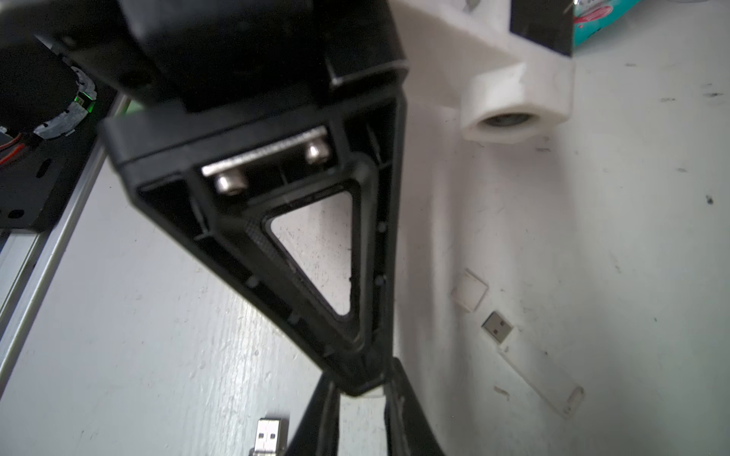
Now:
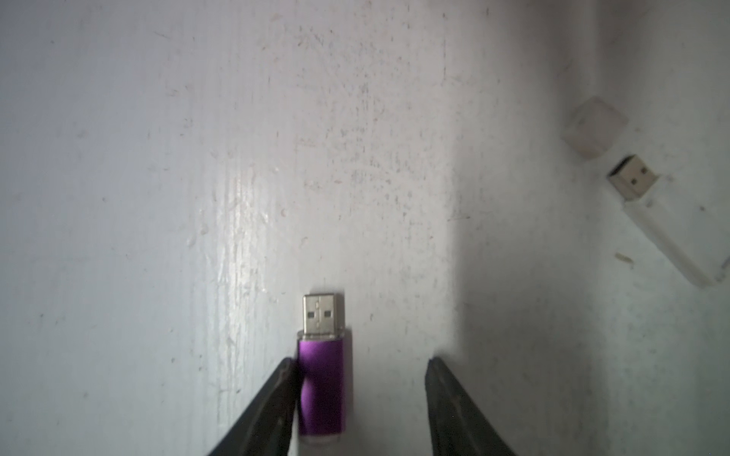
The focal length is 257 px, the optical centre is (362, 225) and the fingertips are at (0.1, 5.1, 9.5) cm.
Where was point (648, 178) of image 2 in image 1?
[505, 329]
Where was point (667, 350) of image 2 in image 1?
out of view
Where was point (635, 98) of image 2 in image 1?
[496, 268]
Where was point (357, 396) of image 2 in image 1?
out of view
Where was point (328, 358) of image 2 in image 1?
out of view
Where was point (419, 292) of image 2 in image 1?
[347, 417]
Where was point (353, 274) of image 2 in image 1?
[299, 401]
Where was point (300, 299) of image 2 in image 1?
[257, 422]
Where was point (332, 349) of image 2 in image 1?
out of view
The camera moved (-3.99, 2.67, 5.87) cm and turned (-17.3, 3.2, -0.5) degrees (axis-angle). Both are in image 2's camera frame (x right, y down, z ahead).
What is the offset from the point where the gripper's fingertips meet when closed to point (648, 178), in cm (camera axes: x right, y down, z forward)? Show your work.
Match in image 1: (505, 329)
Lens distortion: small
Without the rotation = (505, 329) rotated by (17.3, -3.2, 0.5) degrees = (477, 246)
Disparity in x = 477 − 648 = -171 px
Pixels from centre = 477 − 362 = 115 px
Depth = (focal length × move right − pixels from centre × move ahead) ÷ disparity = (257 × (-3.99) − 115 × 5.87) ÷ (-171) = (-1025.43 − 675.05) ÷ (-171) = -1700.48 ÷ (-171) = 9.9 cm
Right of the camera = (x − centre x) × depth ÷ focal length = (648 − 362) × 9.9 ÷ 257 = 11.0 cm
Down from the camera = (y − centre y) × depth ÷ focal length = (178 − 225) × 9.9 ÷ 257 = -1.8 cm
Offset = (right, down, depth) − fingertips = (11.0, -1.8, 9.9) − (0.1, 5.1, 9.5) = (10.9, -6.9, 0.4) cm
If I closed now, would that point be between the fingertips? no
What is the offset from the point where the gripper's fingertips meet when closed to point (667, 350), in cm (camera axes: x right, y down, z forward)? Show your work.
Match in image 1: out of view, so can't triangulate
Depth ≈ 10.2 cm
Right of the camera ≈ 12.2 cm
Down from the camera ≈ 4.6 cm
Offset = (right, down, depth) − fingertips = (12.2, 4.6, 10.2) − (0.1, 5.1, 9.5) = (12.1, -0.5, 0.7) cm
If I closed now, would that point be between the fingertips? no
